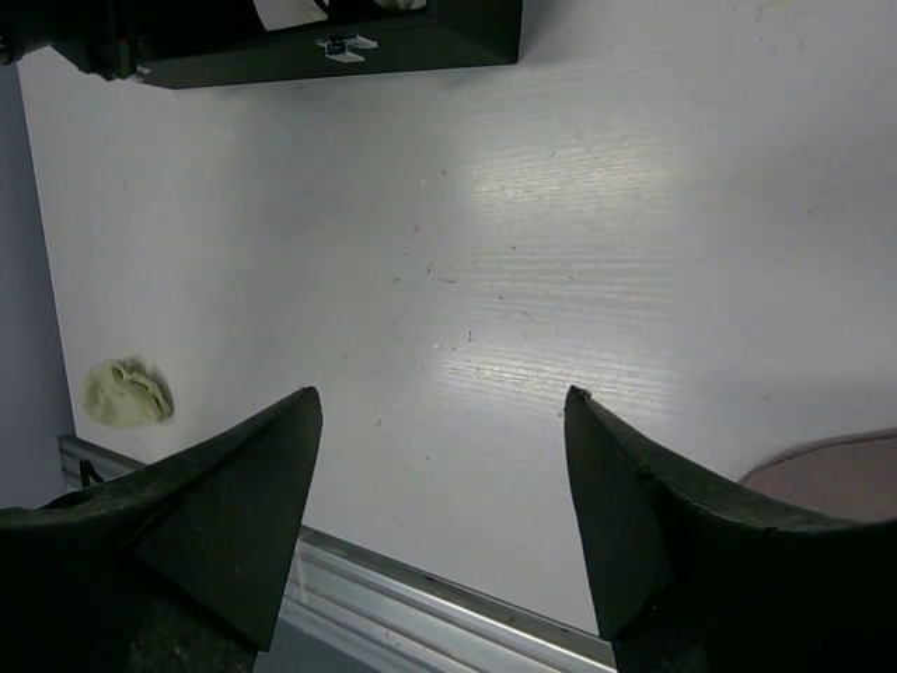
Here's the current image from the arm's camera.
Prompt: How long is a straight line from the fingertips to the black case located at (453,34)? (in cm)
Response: 19.5 centimetres.

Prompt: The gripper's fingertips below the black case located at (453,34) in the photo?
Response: Yes.

